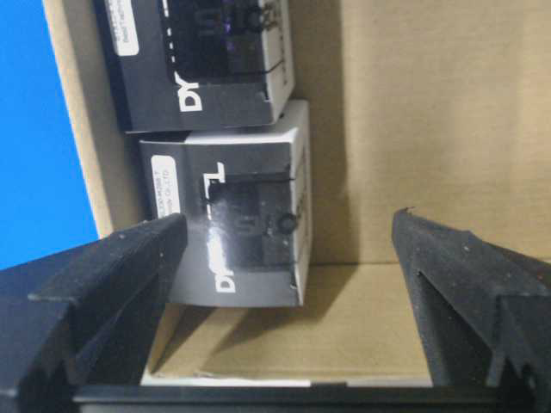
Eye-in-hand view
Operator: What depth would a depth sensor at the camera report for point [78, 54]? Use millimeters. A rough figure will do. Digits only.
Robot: 148
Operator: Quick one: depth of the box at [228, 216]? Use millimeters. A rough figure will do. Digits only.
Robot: 175
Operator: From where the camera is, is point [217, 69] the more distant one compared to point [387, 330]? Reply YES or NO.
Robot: NO
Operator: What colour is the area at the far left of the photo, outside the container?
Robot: Bright blue
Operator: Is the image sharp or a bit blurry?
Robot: A bit blurry
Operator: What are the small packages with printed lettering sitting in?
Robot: An open cardboard box
